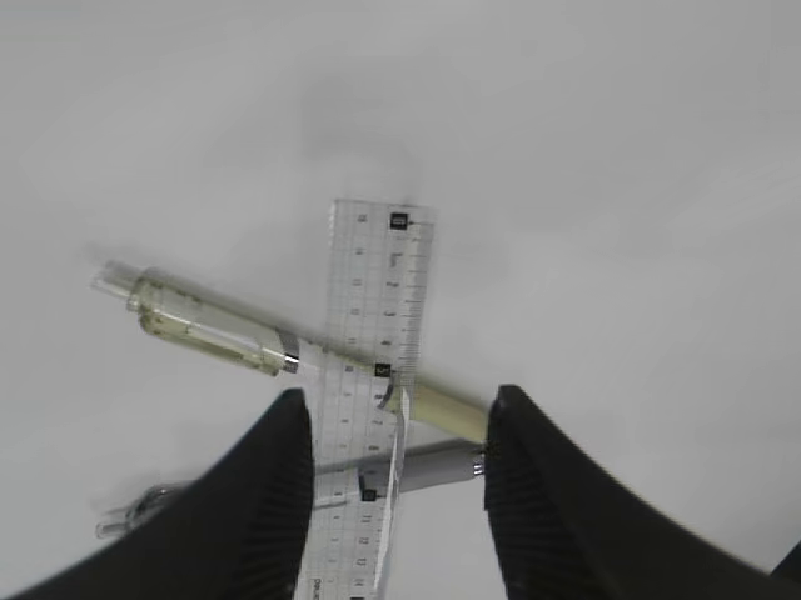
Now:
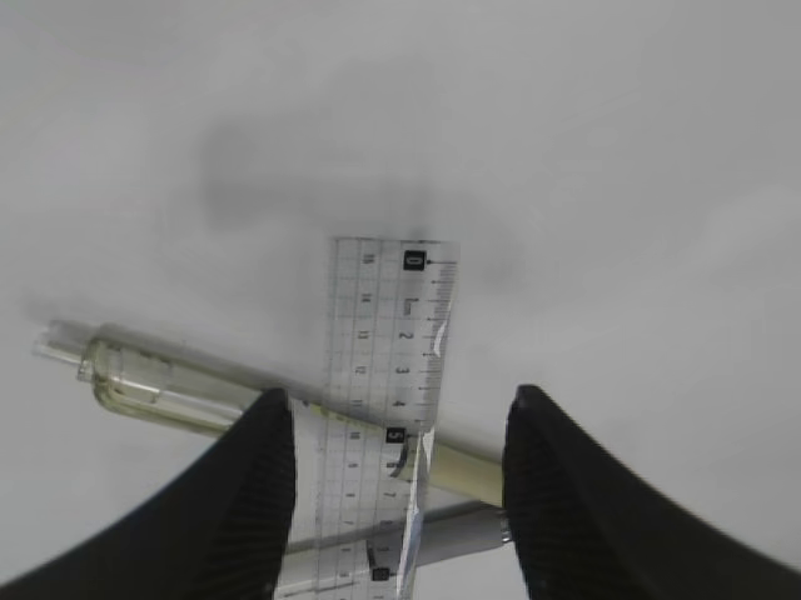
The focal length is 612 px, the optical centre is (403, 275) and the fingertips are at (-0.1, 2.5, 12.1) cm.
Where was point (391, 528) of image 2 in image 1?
[378, 452]
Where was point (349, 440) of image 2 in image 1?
[344, 373]
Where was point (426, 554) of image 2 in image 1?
[409, 481]
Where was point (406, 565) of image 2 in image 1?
[392, 495]
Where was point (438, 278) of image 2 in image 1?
[419, 236]
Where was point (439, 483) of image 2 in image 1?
[420, 417]
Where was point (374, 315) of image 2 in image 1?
[366, 266]
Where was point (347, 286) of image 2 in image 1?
[344, 241]
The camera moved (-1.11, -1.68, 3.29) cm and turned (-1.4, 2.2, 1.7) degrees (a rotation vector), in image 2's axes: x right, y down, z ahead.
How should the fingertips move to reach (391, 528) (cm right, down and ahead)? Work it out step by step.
Match in image 1: (378, 452)
Lens distortion: small
With the camera's turn undone = (378, 452) rotated by (1.4, -2.2, -1.7) degrees = (360, 437)
Disparity in y = 437 - 528 = -91 px
Pixels from centre = 437 - 275 = 162 px
Depth = (focal length × move down - pixels from centre × move ahead) / disparity = (612 × (-1.68) - 162 × 3.29) / (-91) = (-1028.16 - 532.98) / (-91) = -1561.14 / (-91) = 17.2 cm
Right of the camera = (x - centre x) × depth / focal length = (391 - 403) × 17.2 / 612 = -0.3 cm
Down from the camera = (y - centre y) × depth / focal length = (528 - 275) × 17.2 / 612 = 7.1 cm
From the fingertips = (right, down, depth) - fingertips = (-0.3, 7.1, 17.2) - (-0.1, 2.5, 12.1) = (-0.2, 4.6, 5.1) cm
Is that point where the fingertips would close? no
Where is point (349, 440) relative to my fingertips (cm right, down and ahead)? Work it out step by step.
Match in image 1: (344, 373)
Lens distortion: small
With the camera's turn undone = (344, 373) rotated by (1.4, -2.2, -1.7) degrees = (323, 360)
Disparity in y = 360 - 440 = -80 px
Pixels from centre = 360 - 275 = 85 px
Depth = (focal length × move down - pixels from centre × move ahead) / disparity = (612 × (-1.68) - 85 × 3.29) / (-80) = (-1028.16 - 279.65) / (-80) = -1307.81 / (-80) = 16.3 cm
Right of the camera = (x - centre x) × depth / focal length = (349 - 403) × 16.3 / 612 = -1.4 cm
Down from the camera = (y - centre y) × depth / focal length = (440 - 275) × 16.3 / 612 = 4.4 cm
From the fingertips = (right, down, depth) - fingertips = (-1.4, 4.4, 16.3) - (-0.1, 2.5, 12.1) = (-1.3, 1.9, 4.2) cm
Is that point where the fingertips would close? no
